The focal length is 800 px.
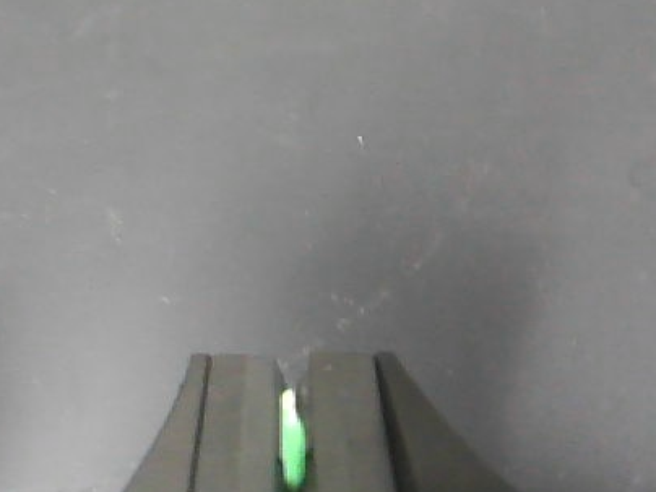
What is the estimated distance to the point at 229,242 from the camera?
8.56 inches

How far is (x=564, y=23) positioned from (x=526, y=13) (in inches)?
0.40

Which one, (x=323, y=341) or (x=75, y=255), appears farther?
(x=75, y=255)

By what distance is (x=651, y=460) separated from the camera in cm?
17.7

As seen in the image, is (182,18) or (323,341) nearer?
(323,341)

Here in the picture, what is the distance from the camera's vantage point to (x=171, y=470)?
0.09 meters

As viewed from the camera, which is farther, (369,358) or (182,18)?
(182,18)

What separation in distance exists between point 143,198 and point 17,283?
4.4 cm

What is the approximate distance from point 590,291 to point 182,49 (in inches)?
5.40

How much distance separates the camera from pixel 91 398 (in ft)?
0.70

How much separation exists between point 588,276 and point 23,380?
0.15 metres

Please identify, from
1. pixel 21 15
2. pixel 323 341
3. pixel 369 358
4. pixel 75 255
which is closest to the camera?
pixel 369 358

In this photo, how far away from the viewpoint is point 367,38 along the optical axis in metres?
0.23

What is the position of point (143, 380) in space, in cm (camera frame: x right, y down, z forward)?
(-4.8, 3.5, 21.1)

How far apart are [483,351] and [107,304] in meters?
0.10

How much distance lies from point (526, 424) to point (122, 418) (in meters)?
0.10

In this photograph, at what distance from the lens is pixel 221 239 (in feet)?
0.72

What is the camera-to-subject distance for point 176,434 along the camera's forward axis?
0.10 metres

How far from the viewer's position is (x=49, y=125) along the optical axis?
9.69 inches

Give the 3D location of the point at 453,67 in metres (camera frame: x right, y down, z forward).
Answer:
(0.034, -0.048, 0.218)

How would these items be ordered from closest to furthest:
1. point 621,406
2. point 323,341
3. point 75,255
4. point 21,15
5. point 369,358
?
1. point 369,358
2. point 621,406
3. point 323,341
4. point 75,255
5. point 21,15

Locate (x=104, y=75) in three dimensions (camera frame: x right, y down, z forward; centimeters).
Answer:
(-7.0, -5.3, 24.7)

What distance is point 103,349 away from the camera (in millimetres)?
216
